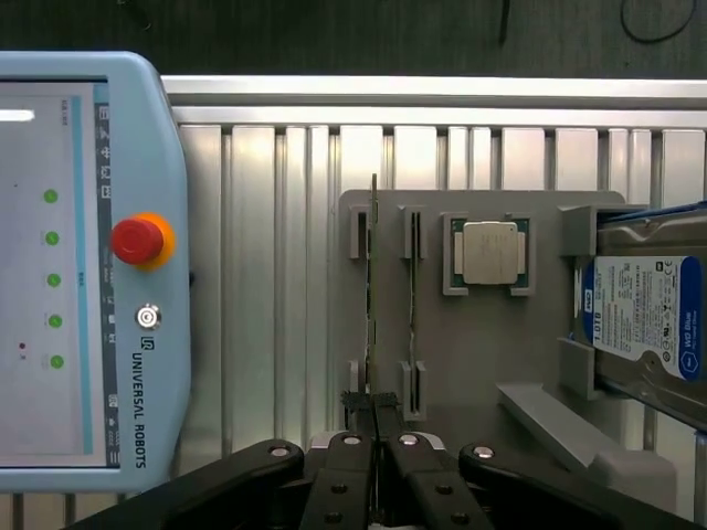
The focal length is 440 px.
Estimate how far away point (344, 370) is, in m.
0.32
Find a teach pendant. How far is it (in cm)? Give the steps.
Location: (166, 166)
Edge pixels: (95, 52), (95, 491)
Apparent span = 491 - 52 = 439 px
Actual span ≈ 29.2 cm
Distance = focal length · actual span / apparent span = 440 · 29.2 / 439 = 29.3 cm
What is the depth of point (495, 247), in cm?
30.0
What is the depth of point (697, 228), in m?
0.20
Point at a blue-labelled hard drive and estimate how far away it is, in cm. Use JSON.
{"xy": [646, 320], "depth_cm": 23.2}
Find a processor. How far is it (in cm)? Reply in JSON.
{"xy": [493, 252], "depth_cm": 30.0}
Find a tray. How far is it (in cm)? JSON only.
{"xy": [486, 352], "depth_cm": 31.5}
